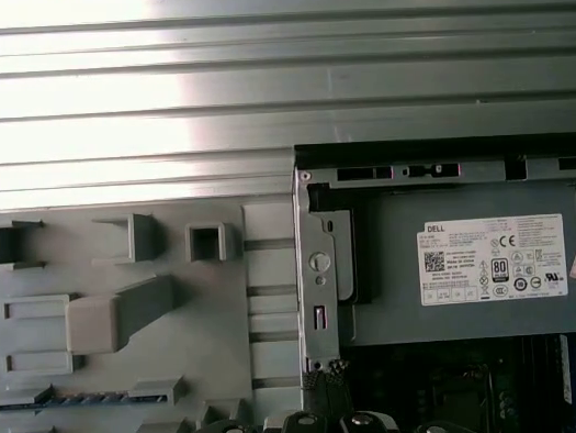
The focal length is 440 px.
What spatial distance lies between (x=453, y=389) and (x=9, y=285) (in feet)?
1.26

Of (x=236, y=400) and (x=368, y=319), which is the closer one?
(x=368, y=319)

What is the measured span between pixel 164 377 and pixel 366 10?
36.5cm

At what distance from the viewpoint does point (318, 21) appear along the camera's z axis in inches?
15.18

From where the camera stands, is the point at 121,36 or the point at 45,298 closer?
the point at 45,298

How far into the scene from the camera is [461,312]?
219mm

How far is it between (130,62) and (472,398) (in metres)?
0.41

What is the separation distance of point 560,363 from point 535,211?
0.19 meters

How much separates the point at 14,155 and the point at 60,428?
238 millimetres

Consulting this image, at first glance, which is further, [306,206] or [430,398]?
[430,398]

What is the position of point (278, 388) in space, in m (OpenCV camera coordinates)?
(-0.008, 0.148, 0.373)

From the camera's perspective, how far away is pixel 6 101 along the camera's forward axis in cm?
38.6

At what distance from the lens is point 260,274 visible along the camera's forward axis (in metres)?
0.38

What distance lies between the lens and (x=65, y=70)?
0.39 m

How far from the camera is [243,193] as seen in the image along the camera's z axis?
1.249ft

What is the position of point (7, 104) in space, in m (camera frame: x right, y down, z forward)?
(-0.248, -0.098, 0.386)

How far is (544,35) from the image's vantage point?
1.258ft

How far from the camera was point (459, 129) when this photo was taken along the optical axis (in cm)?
38.1

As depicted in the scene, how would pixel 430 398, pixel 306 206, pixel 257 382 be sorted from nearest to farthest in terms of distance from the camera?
pixel 306 206, pixel 430 398, pixel 257 382

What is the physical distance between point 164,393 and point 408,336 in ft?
0.72

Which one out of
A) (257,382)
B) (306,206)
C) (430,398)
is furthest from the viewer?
(257,382)

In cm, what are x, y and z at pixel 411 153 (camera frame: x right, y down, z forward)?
(6.1, -3.1, 21.1)

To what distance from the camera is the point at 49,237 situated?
0.37m
